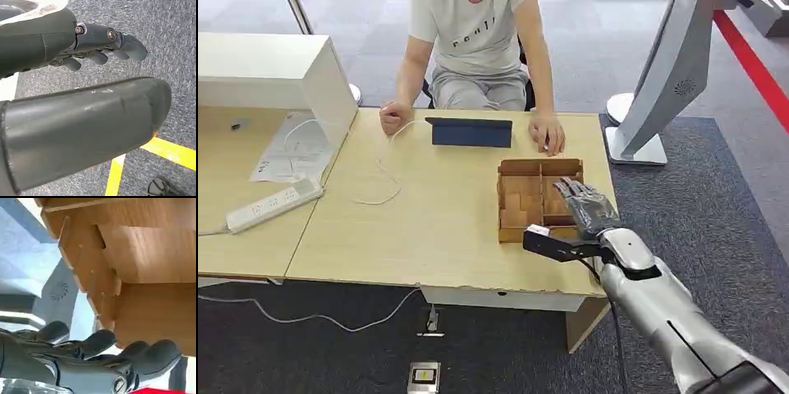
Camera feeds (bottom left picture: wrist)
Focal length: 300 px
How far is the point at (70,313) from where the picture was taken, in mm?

1333 mm

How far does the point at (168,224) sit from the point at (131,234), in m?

0.045 m

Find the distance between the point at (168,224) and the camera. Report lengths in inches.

7.7 in

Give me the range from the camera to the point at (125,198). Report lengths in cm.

16.4 cm

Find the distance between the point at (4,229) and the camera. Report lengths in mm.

2087 mm

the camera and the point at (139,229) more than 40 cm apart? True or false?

False

